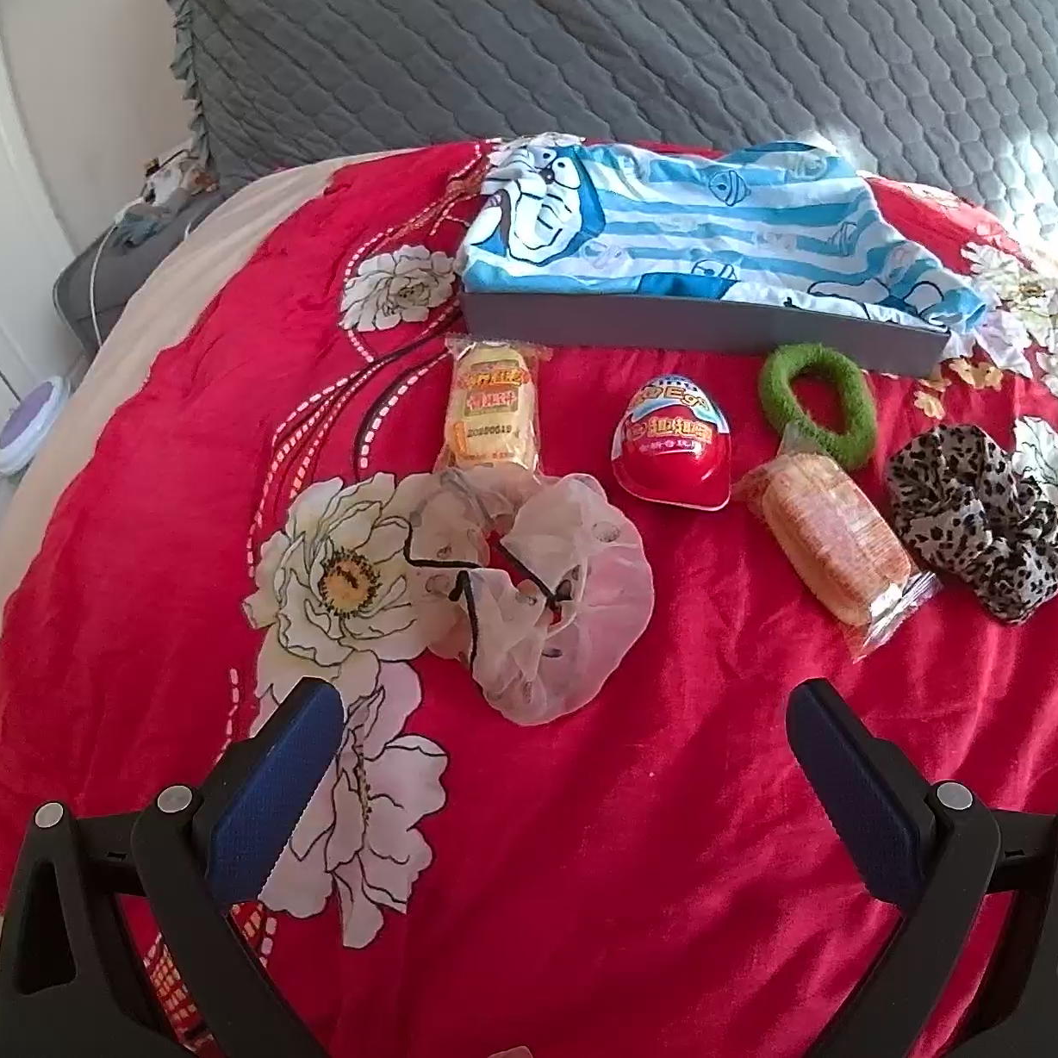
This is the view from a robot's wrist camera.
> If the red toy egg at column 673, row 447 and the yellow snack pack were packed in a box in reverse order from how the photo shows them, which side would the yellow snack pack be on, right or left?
right
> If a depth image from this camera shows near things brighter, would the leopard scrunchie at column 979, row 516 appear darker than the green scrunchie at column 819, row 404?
no
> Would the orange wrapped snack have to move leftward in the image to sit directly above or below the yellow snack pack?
yes
